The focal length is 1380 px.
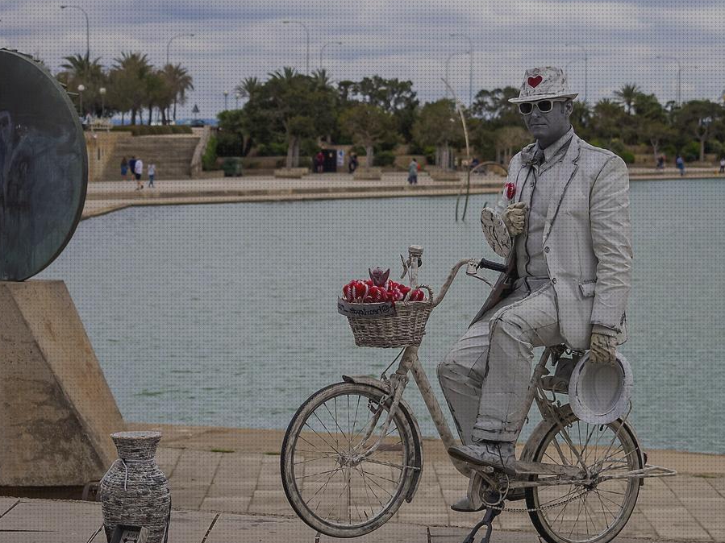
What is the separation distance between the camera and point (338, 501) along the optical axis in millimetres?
5579

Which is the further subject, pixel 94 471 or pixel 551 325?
pixel 94 471

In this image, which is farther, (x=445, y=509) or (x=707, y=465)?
(x=707, y=465)

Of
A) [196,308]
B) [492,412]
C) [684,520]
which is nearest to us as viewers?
[492,412]

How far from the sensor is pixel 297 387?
46.6ft

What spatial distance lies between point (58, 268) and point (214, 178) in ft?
142

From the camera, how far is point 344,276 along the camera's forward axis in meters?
25.5

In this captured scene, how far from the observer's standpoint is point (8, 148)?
23.9 ft

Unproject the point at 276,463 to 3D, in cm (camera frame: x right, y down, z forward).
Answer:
(-49, 108, 778)

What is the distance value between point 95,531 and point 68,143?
2259 mm

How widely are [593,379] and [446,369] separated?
57 centimetres

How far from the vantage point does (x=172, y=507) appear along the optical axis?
6.56 m

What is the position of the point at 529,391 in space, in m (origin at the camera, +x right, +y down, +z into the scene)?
(0.64, 0.46, 5.28)

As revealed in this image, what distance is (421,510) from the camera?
6.74m

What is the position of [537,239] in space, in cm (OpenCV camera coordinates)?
(68, -12, 535)

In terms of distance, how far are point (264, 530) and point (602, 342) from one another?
179cm

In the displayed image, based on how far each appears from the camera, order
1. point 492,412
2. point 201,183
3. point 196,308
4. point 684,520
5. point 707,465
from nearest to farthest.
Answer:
point 492,412 < point 684,520 < point 707,465 < point 196,308 < point 201,183

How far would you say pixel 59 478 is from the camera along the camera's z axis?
696 centimetres

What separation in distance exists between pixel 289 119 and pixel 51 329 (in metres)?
69.0

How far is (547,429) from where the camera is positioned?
543 cm

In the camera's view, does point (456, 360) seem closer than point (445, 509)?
Yes

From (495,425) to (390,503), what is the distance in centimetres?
56

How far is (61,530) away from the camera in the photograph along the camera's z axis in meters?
5.93
